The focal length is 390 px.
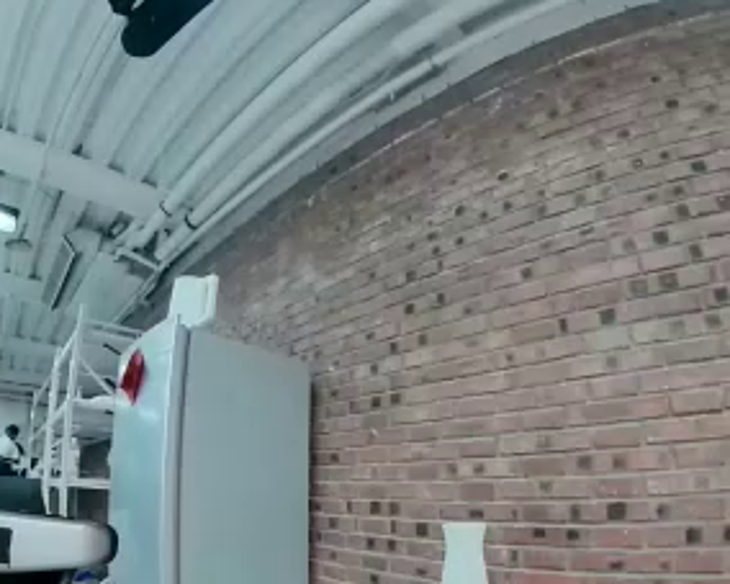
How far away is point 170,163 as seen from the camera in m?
2.278

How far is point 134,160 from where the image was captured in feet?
7.306

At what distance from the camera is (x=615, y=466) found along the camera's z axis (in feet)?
2.422

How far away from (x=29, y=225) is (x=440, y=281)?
307.8cm

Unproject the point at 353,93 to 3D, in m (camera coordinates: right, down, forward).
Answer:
(-0.043, -0.791, 1.575)

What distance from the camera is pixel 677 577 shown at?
21.45 inches

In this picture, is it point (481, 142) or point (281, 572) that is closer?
point (281, 572)

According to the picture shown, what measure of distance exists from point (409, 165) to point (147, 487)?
1411 mm

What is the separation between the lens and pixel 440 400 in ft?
3.598

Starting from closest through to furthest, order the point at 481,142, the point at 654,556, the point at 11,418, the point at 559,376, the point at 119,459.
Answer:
the point at 654,556, the point at 559,376, the point at 119,459, the point at 481,142, the point at 11,418

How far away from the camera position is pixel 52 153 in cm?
193.7

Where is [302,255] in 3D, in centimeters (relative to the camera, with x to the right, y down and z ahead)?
(-27.9, -16.6, 178.6)

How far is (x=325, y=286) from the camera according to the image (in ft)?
5.276

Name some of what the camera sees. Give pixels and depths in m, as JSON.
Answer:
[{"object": "white fridge", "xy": [209, 505], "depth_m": 0.909}, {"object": "vase", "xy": [463, 574], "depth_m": 0.522}]

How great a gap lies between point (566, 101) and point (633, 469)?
1.106m

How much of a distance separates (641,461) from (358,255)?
116.1 centimetres

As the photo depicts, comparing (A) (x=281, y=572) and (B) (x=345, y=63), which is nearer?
(A) (x=281, y=572)

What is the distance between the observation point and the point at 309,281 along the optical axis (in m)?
1.687
